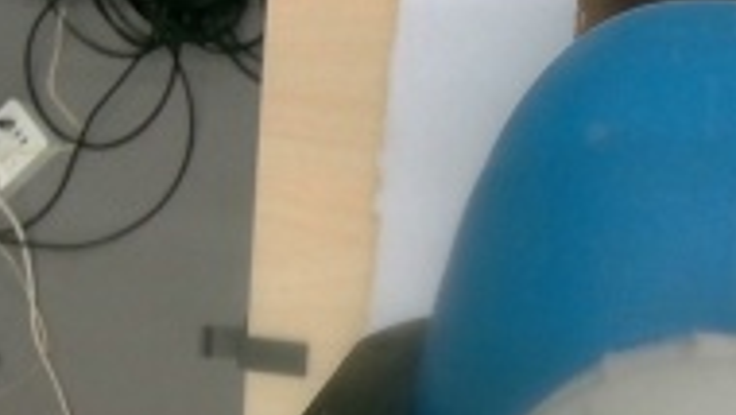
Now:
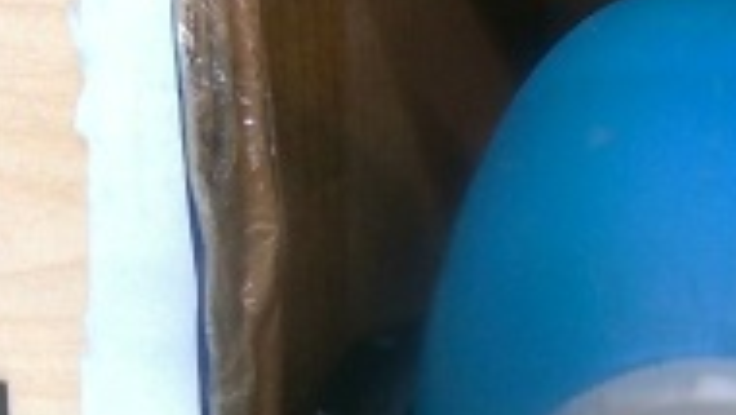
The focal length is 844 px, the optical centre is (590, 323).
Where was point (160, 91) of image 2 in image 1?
[423, 192]
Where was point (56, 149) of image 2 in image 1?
[355, 218]
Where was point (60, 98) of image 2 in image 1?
[360, 192]
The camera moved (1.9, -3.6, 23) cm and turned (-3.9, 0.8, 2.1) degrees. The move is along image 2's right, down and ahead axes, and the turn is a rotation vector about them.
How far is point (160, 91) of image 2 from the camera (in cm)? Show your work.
Same point in image 1: (423, 192)
Lens distortion: small
With the camera's turn undone = (423, 192) rotated by (3.9, -0.8, -2.1) degrees = (403, 139)
Disparity in x = 403 - 160 = 243 px
Pixels from centre = 403 - 590 = -187 px
Depth = (focal length × move right - pixels from centre × move ahead) / disparity = (844 × 1.9 - (-187) × 23) / 243 = (1603.6 - (-4301)) / 243 = 5904.6 / 243 = 24.3 cm
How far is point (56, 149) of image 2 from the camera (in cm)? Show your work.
Same point in image 1: (355, 218)
Lens distortion: small
With the camera's turn undone = (355, 218) rotated by (3.9, -0.8, -2.1) degrees = (335, 168)
Disparity in x = 335 - 56 = 279 px
Pixels from centre = 335 - 590 = -255 px
Depth = (focal length × move right - pixels from centre × move ahead) / disparity = (844 × 1.9 - (-255) × 23) / 279 = (1603.6 - (-5865)) / 279 = 7468.6 / 279 = 26.8 cm
